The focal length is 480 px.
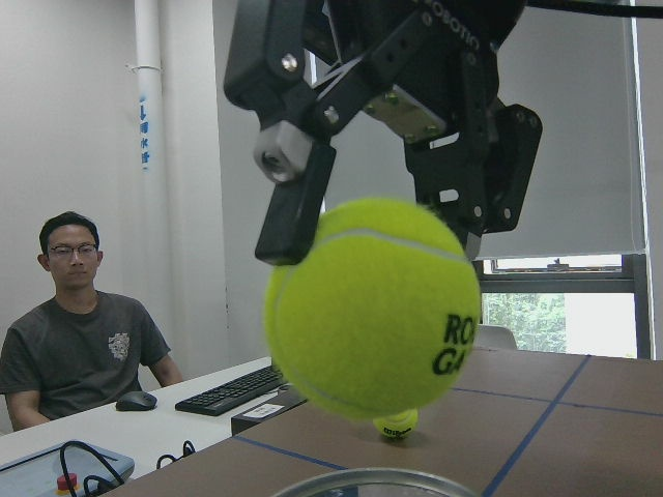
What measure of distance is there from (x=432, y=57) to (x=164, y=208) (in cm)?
246.8

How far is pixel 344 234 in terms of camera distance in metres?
0.142

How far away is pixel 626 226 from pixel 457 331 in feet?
7.794

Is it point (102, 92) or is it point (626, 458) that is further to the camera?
point (102, 92)

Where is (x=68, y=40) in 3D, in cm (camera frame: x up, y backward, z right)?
(102.0, -232.6, -127.5)

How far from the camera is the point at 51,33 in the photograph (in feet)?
7.424

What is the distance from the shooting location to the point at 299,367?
13.9 cm

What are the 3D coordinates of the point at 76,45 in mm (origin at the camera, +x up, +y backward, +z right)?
(1012, -2357, -1256)

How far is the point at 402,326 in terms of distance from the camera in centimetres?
13.7

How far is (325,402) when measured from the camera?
0.142 metres

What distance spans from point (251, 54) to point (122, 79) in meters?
2.764

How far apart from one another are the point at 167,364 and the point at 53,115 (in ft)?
4.430

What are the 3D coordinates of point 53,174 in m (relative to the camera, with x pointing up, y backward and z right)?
(0.354, -2.232, -1.293)

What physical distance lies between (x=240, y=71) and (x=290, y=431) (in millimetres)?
721

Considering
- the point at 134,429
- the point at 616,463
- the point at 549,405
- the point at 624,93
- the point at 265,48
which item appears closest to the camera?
the point at 265,48

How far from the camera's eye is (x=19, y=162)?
2.116 meters

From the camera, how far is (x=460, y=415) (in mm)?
805

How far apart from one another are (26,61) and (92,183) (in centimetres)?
60.2

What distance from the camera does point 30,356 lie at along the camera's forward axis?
1.457 metres

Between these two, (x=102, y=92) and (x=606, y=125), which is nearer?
(x=606, y=125)

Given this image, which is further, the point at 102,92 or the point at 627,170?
the point at 102,92

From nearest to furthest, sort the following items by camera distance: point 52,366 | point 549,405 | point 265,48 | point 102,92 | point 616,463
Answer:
1. point 265,48
2. point 616,463
3. point 549,405
4. point 52,366
5. point 102,92

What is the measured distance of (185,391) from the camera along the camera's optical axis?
53.61 inches
